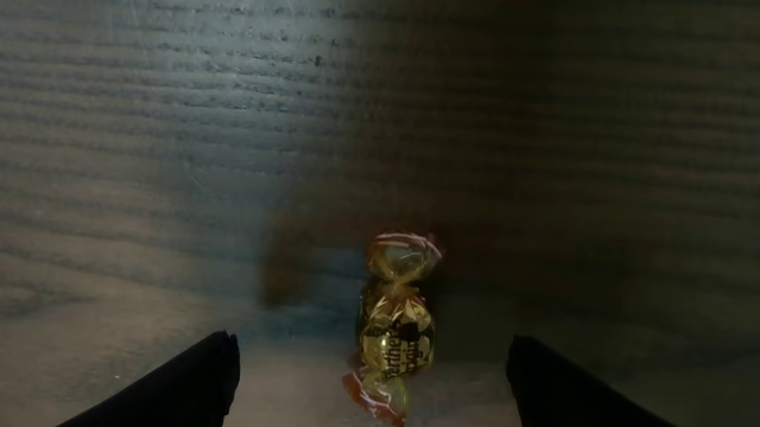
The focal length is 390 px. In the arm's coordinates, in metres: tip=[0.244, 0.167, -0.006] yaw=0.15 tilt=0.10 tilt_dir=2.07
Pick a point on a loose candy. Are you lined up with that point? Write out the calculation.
Loose candy: at (394, 326)
Going straight down, the gripper lands at: (379, 336)
Error right in the picture ≈ 0.004 m
Error up in the picture ≈ 0.004 m
Picture right, in the arm's axes = (cos(yaw), sin(yaw)) = (cos(0.15), sin(0.15)) = (0.989, 0.149)
Picture up, in the arm's axes = (-sin(yaw), cos(yaw)) = (-0.149, 0.989)
Move = error right × picture right + error up × picture up = 0.004 × (0.989, 0.149) + 0.004 × (-0.149, 0.989) = (0.003, 0.005) m
New position = tip + move = (0.244, 0.167) + (0.003, 0.005) = (0.247, 0.172) m
Length of the move = √(0.003² + 0.005²) = 0.006 m
Lined up (within 0.02 m)? 0.006 < 0.02, so yes
